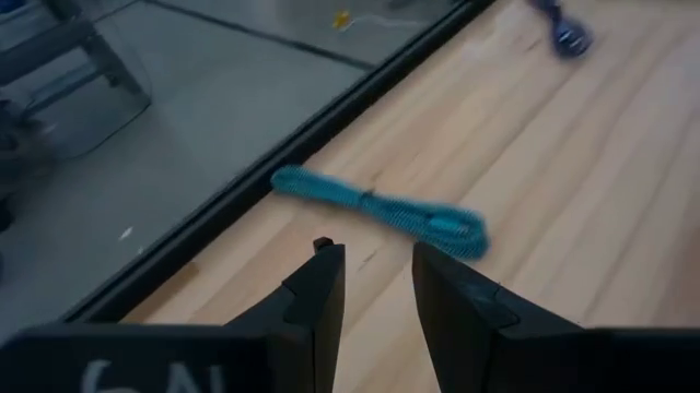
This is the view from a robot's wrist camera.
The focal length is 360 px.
Along the viewing direction, how far away is the surface at x=245, y=71, in cm?
182.3
Along the viewing direction, how far away is the surface at x=34, y=342, in cm?
3.3
Along the viewing direction, how far away is the surface at x=500, y=227, in cm?
22.2
Along the viewing direction, how far away is the surface at x=555, y=223, in cm?
21.5
Along the viewing direction, how far away is the surface at x=618, y=117, in cm?
25.7
